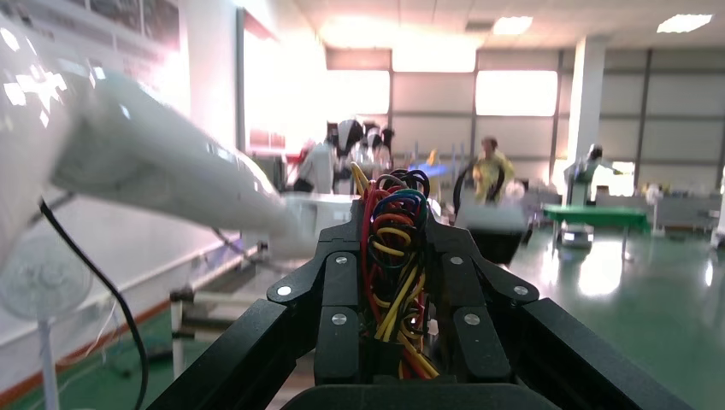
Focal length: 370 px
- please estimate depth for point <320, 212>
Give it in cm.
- Point <320, 212> sits about 59.1 centimetres away.
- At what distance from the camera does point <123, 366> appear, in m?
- 2.392 metres.
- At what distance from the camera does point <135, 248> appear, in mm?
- That's 2862 millimetres.
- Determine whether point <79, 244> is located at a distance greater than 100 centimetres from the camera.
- Yes
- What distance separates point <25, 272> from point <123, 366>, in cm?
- About 116.7 centimetres.
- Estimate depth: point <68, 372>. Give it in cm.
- Roughly 231.1 centimetres.
